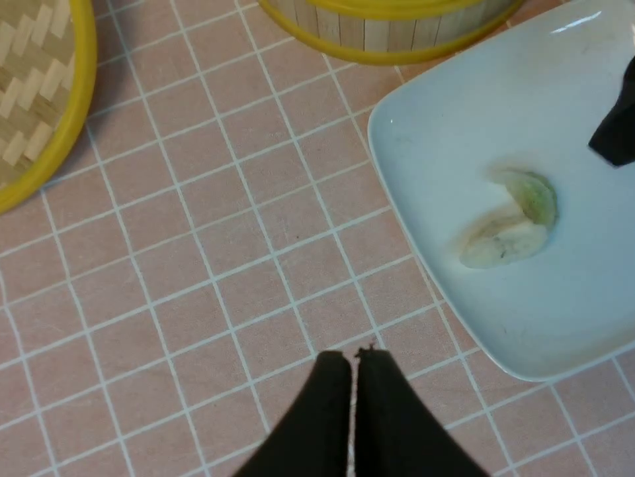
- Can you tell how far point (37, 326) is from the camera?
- 43.3 cm
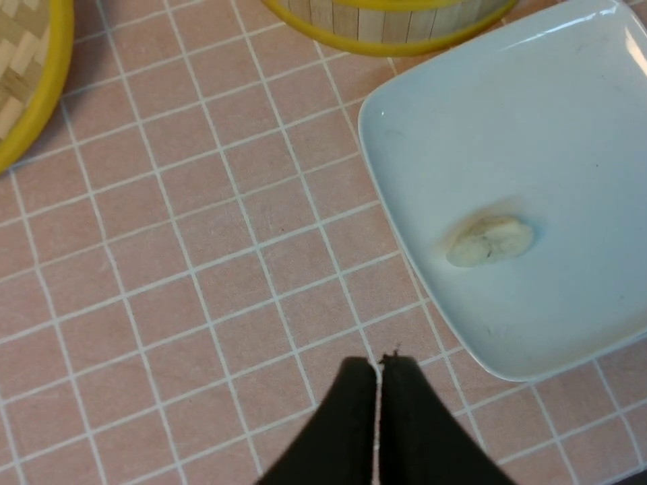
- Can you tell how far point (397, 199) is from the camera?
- 42.8 cm
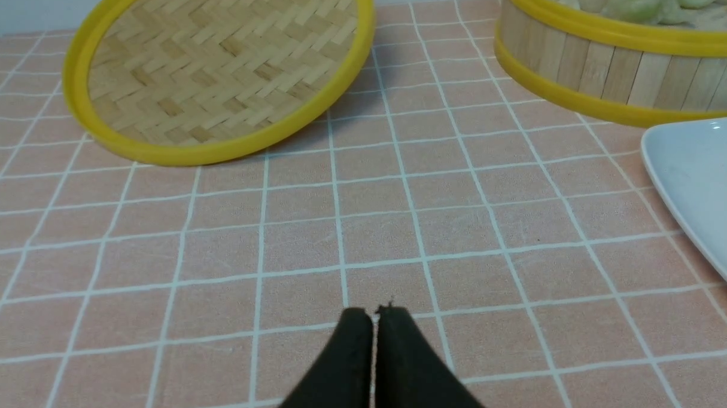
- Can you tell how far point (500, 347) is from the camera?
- 26.5 cm
